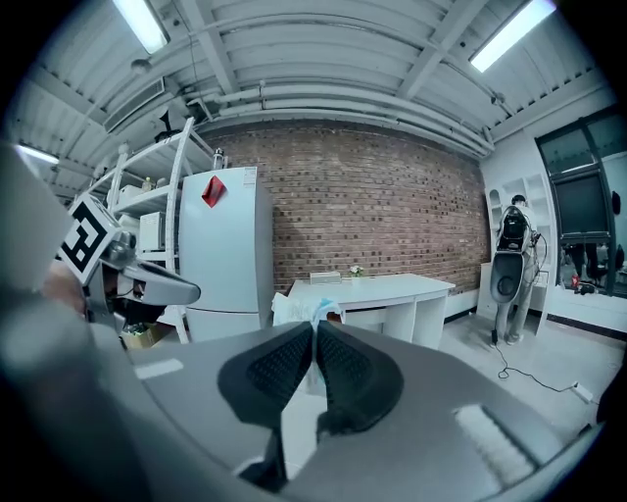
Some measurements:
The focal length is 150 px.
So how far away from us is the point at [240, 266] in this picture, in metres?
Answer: 0.742 m
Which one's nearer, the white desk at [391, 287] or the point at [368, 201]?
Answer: the white desk at [391, 287]
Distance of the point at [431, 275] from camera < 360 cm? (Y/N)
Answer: Y
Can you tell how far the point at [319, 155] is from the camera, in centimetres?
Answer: 137.9 cm
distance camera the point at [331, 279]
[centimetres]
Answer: 116.8 cm
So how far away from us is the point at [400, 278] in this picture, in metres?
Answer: 1.237 m
